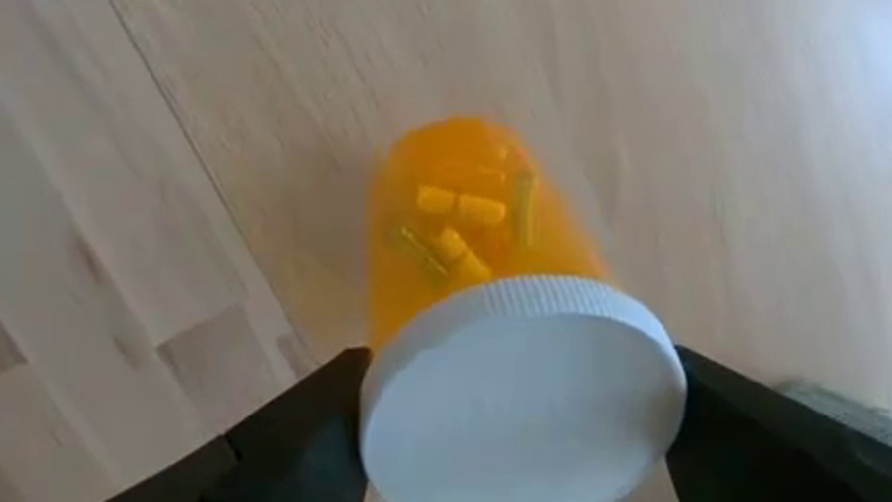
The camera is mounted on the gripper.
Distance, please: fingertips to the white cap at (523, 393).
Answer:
I'd put it at 2.4 centimetres.
